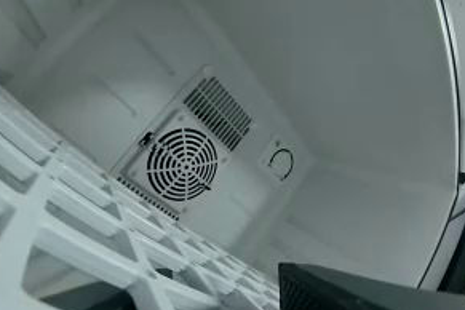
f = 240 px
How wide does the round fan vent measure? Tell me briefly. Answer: The width of the round fan vent is 7.9 cm.
